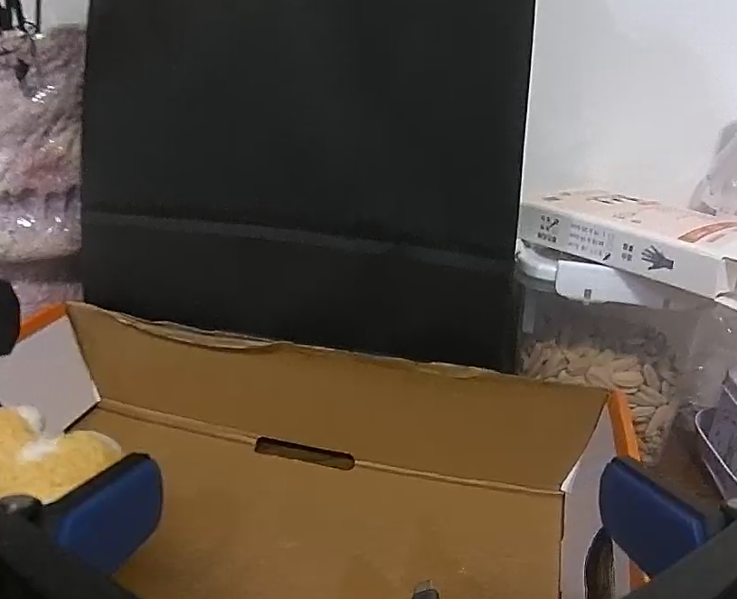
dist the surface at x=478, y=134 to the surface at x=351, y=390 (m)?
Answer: It's about 0.147 m.
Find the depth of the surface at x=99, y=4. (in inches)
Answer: Estimated at 13.2 in.
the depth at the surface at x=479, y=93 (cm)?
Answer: Its depth is about 30.1 cm.
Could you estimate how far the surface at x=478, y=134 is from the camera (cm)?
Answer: Maybe 30.8 cm.
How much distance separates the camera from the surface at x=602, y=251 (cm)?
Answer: Estimated at 32.1 cm.
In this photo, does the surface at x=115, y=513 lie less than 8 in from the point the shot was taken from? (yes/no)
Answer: Yes.
